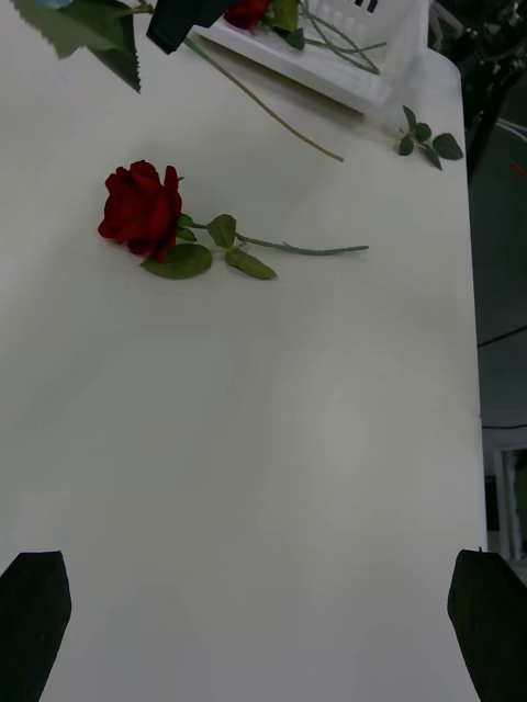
Is the red flower located at 136,208's width under 0.039 meters? Return a boolean.
Answer:
False
What depth does the camera see the stem located at 194,47 at? Roughly is fine.
Answer:
0.64 meters
